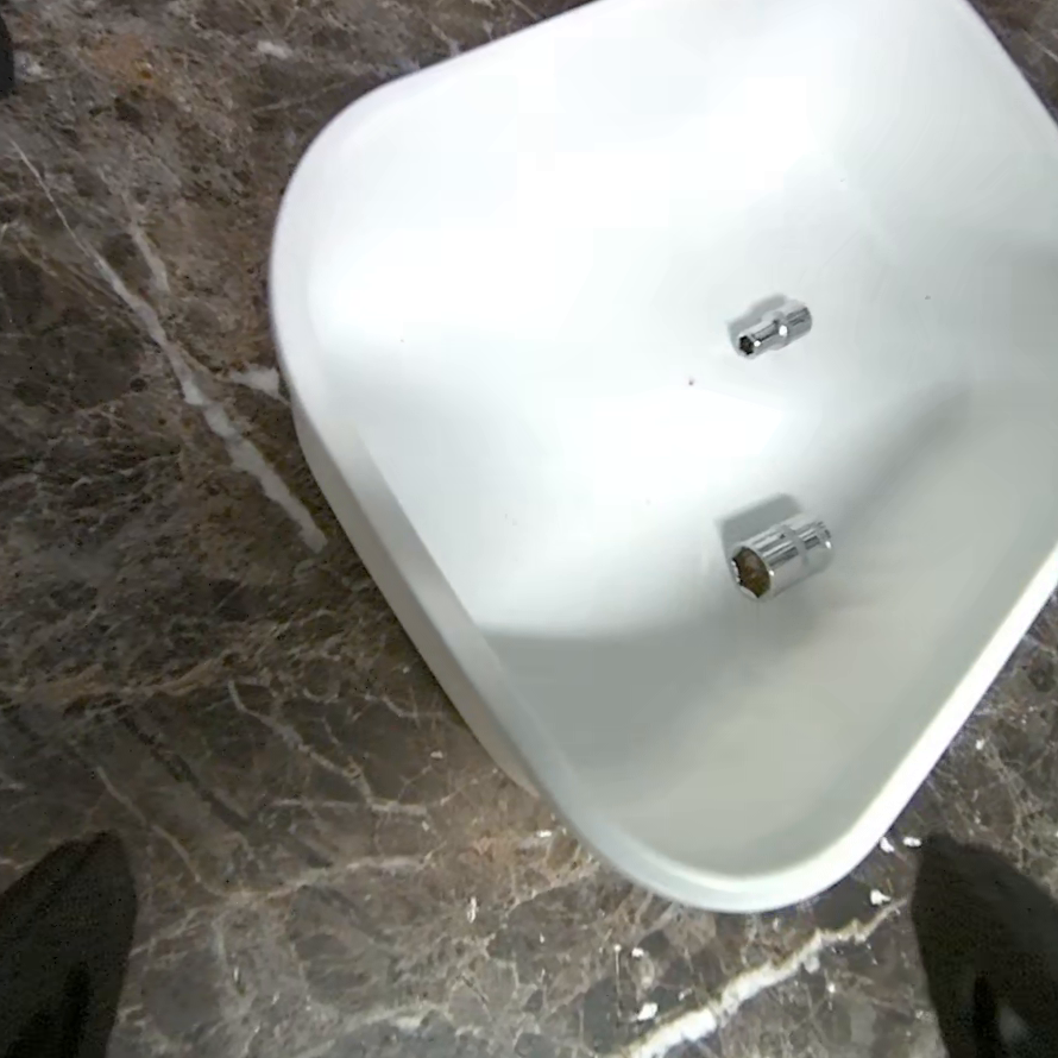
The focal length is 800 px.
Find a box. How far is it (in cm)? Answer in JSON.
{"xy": [524, 226], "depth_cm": 23.6}
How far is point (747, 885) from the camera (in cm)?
13.6
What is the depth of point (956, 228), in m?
0.269
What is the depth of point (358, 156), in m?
0.151
